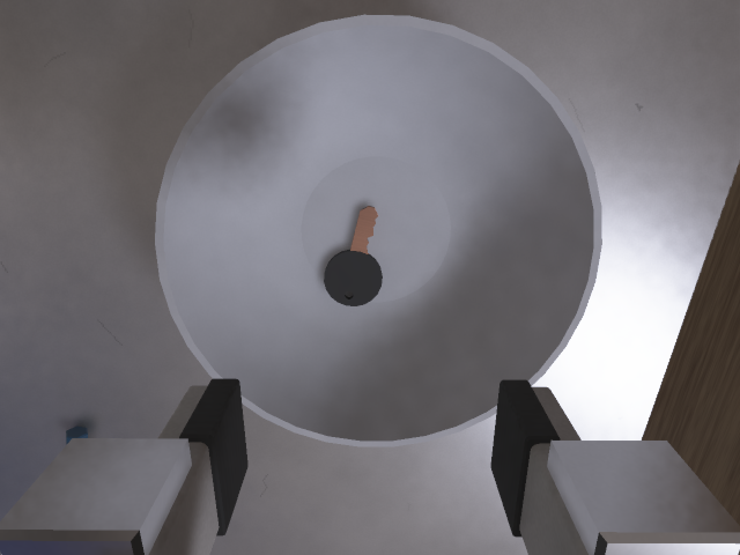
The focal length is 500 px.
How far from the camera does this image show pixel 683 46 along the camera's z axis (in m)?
0.206

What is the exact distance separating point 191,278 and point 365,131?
0.093 meters

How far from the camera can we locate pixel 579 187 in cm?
17.9

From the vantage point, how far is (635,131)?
0.216 m

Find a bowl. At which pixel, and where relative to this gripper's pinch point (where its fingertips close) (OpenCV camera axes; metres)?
(439, 241), offset (0.032, -0.053, 0.103)

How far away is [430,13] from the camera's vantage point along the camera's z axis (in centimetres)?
19.9

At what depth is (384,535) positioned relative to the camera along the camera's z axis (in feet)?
0.939

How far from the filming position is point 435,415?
0.212 m

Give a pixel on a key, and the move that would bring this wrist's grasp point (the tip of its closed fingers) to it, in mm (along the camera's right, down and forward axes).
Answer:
[355, 266], offset (-6, -41, 102)

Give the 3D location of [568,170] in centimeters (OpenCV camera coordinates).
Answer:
(7.2, -3.9, 18.0)

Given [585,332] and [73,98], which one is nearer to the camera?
[73,98]

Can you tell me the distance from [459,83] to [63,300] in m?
0.203

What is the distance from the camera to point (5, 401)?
251 mm

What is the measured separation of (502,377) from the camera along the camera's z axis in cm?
20.8

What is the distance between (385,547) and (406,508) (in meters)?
0.031

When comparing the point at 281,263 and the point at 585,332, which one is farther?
the point at 585,332

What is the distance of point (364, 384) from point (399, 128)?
0.113 m

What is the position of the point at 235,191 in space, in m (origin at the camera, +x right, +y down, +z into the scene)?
(-0.054, -0.035, 0.200)

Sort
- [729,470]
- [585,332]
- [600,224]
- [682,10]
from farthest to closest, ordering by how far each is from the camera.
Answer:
1. [729,470]
2. [585,332]
3. [682,10]
4. [600,224]
